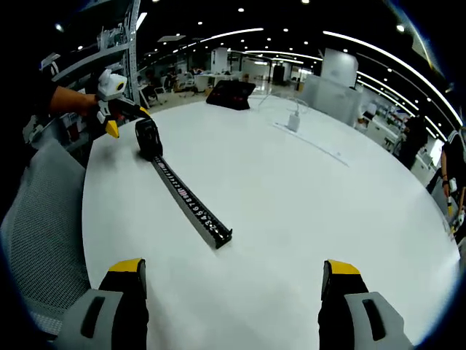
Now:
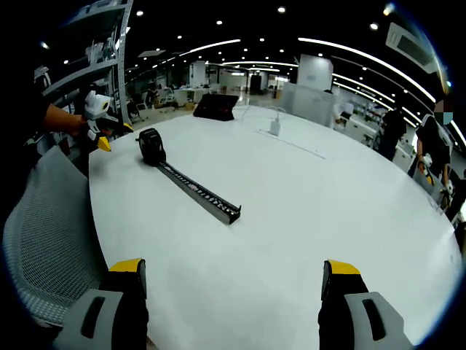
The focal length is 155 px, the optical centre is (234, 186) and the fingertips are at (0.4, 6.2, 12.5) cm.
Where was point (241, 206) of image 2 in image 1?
[233, 227]
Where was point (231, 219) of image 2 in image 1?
[219, 243]
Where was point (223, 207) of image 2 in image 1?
[212, 226]
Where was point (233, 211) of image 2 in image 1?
[223, 233]
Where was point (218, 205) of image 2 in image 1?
[206, 222]
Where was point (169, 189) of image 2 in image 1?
[159, 190]
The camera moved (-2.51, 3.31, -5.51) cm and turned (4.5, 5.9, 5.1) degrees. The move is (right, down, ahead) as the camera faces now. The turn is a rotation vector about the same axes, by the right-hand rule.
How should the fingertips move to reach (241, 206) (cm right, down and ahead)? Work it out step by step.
In image 1: (233, 227)
Lens distortion: small
With the camera's turn undone = (233, 227) rotated by (-4.5, -5.9, -5.1) degrees = (221, 241)
Disparity in y = 241 - 206 = 35 px
Pixels from centre = 241 - 186 = 55 px
Depth = (focal length · move down - pixels from centre · move ahead) / disparity = (155 · 3.31 - 55 · (-5.51)) / 35 = (513.05 - (-303.05)) / 35 = 816.1 / 35 = 23.3 cm
Right of the camera = (x - centre x) · depth / focal length = (241 - 234) · 23.3 / 155 = 1.1 cm
Down from the camera = (y - centre y) · depth / focal length = (206 - 186) · 23.3 / 155 = 3.0 cm
Offset = (right, down, depth) - fingertips = (1.1, 3.0, 23.3) - (0.4, 6.2, 12.5) = (0.7, -3.2, 10.8) cm
Would closing now pinch that exact spot? no
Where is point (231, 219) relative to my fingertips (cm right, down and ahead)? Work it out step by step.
In image 1: (219, 243)
Lens distortion: small
With the camera's turn undone = (219, 243) rotated by (-4.5, -5.9, -5.1) degrees = (208, 260)
Disparity in y = 260 - 219 = 41 px
Pixels from centre = 260 - 186 = 74 px
Depth = (focal length · move down - pixels from centre · move ahead) / disparity = (155 · 3.31 - 74 · (-5.51)) / 41 = (513.05 - (-407.74)) / 41 = 920.79 / 41 = 22.5 cm
Right of the camera = (x - centre x) · depth / focal length = (231 - 234) · 22.5 / 155 = -0.4 cm
Down from the camera = (y - centre y) · depth / focal length = (219 - 186) · 22.5 / 155 = 4.8 cm
Offset = (right, down, depth) - fingertips = (-0.4, 4.8, 22.5) - (0.4, 6.2, 12.5) = (-0.8, -1.4, 10.0) cm
Would closing now pinch that exact spot? no
